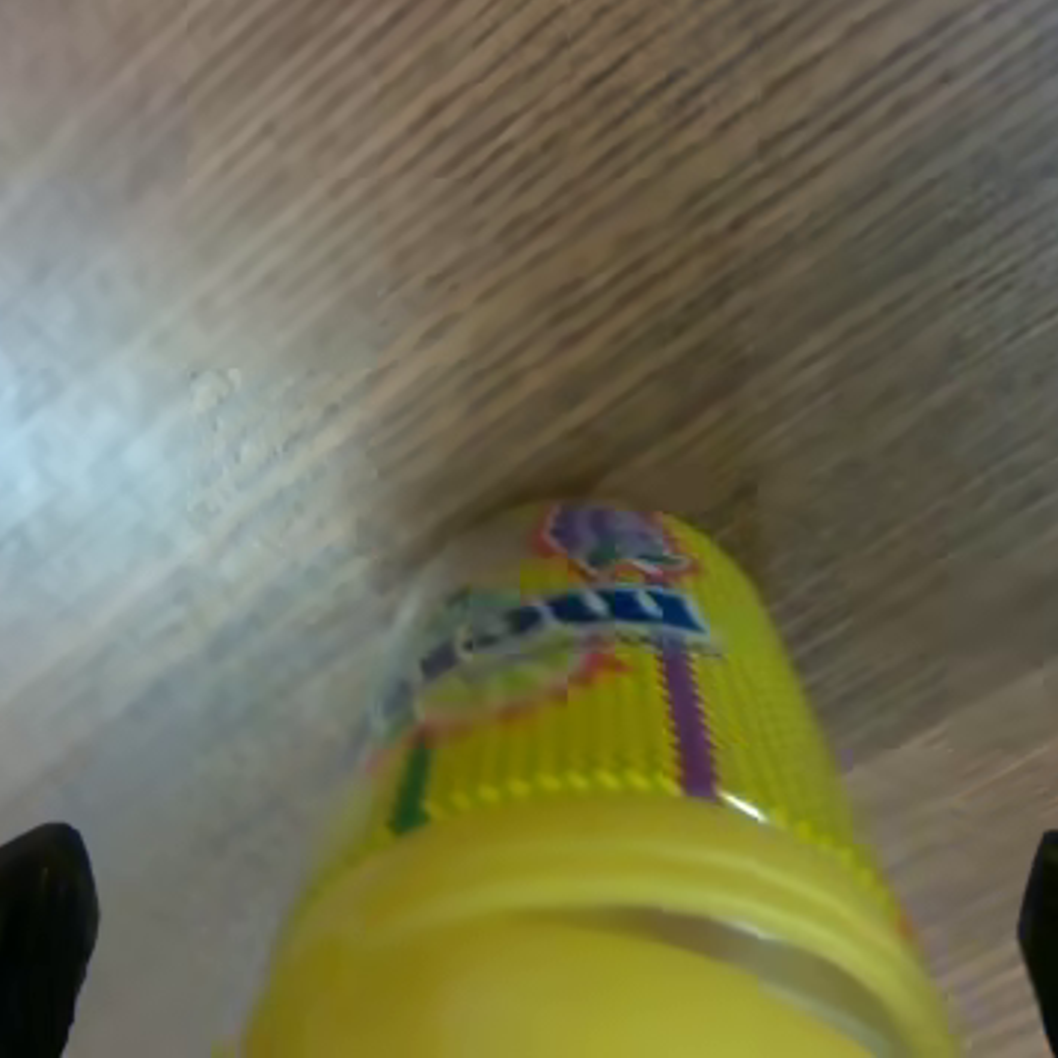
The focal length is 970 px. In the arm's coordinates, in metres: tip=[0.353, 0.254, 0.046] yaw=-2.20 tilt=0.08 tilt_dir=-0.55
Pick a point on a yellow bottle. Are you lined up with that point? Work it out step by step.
Yellow bottle: pixel (589, 744)
Going straight down, the gripper lands at: (562, 621)
Gap right in the image ≈ 0.004 m
Gap up in the image ≈ 0.019 m (measured in the arm's xy plane; from this camera angle, the point appears below the landing spot)
Image right, in the arm's axes = (cos(yaw), sin(yaw)) = (cos(-2.20), sin(-2.20)) = (-0.589, -0.808)
Image up, in the arm's axes = (-sin(yaw), cos(yaw)) = (0.808, -0.589)
Move = gap right × image right + gap up × image up = 0.004 × (-0.589, -0.808) + 0.019 × (0.808, -0.589) = (0.013, -0.014) m
New position = tip + move = (0.353, 0.254) + (0.013, -0.014) = (0.366, 0.240) m
Distance to move = √(0.013² + (-0.014)²) = 0.019 m
Lined up (within 0.02 m)? 0.019 < 0.02, so yes
